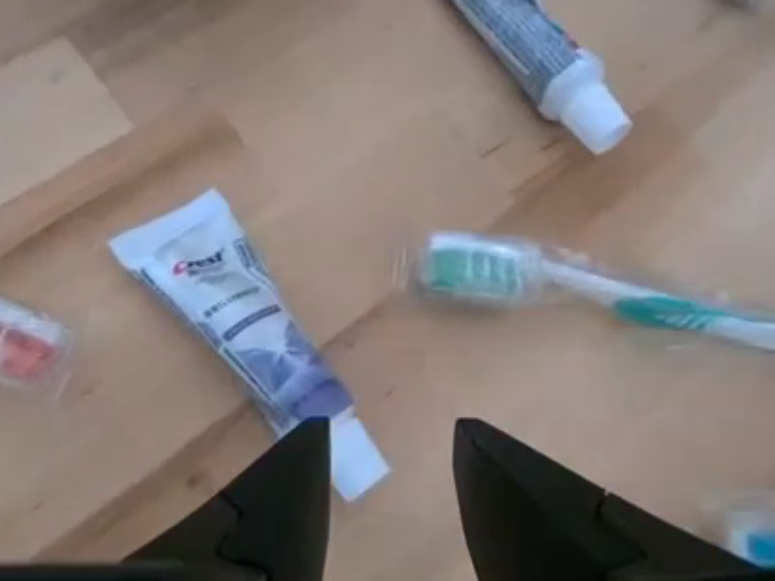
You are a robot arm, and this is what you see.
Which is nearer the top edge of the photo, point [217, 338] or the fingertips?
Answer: point [217, 338]
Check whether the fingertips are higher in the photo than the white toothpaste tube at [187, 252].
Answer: no
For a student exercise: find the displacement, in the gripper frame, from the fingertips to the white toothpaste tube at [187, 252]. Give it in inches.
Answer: left by 2.1, up by 0.8 and forward by 3.1
